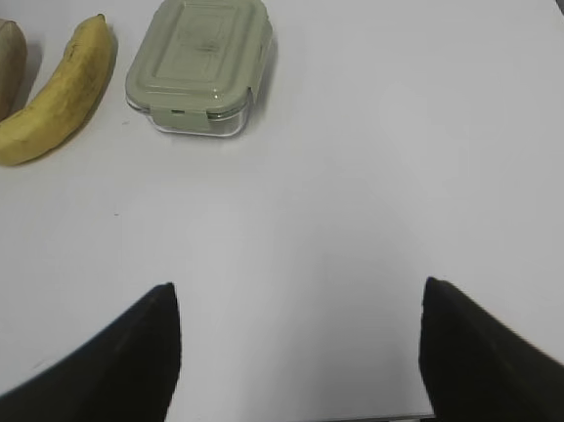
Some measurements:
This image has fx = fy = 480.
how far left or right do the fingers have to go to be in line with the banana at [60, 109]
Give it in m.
0.196 m left, roughly.
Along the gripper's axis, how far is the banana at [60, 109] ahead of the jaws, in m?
0.315 m from the fingertips.
